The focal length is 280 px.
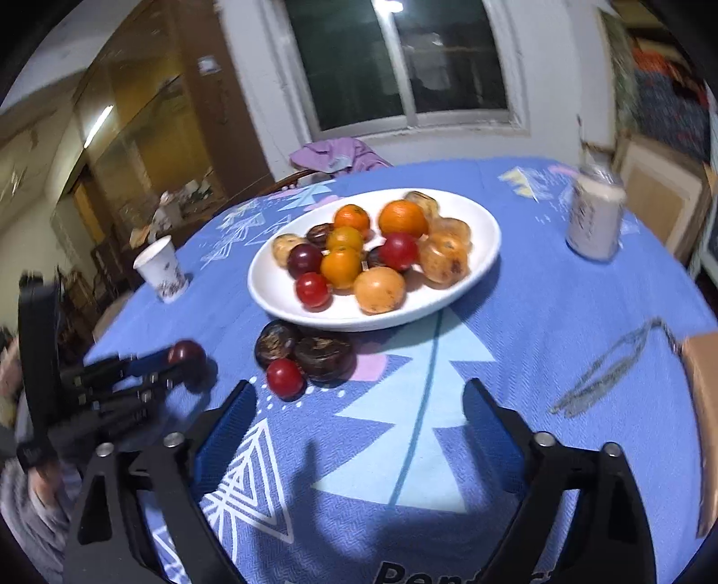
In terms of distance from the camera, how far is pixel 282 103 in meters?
1.10

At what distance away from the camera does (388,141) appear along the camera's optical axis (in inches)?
46.82

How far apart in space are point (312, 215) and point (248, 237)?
0.542 feet

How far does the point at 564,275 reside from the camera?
8.28 inches

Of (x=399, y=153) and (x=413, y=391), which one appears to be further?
(x=399, y=153)

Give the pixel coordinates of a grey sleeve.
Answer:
(32, 507)

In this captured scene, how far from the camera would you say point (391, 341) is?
20.6 cm

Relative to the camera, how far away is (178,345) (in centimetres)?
19.7

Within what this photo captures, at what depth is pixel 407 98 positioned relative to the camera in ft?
3.51

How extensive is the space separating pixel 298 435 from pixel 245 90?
5.327ft

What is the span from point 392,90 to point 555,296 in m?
1.40

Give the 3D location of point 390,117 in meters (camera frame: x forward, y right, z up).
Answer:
(1.193, 0.152, 0.984)

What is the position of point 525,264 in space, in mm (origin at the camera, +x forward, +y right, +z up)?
(234, 161, 41)

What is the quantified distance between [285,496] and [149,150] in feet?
5.67

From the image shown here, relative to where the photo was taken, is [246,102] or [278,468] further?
[246,102]

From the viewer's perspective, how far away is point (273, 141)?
1259mm

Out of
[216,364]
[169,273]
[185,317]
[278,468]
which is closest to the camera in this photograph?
[278,468]

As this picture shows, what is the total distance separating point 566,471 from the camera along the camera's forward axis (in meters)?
0.05
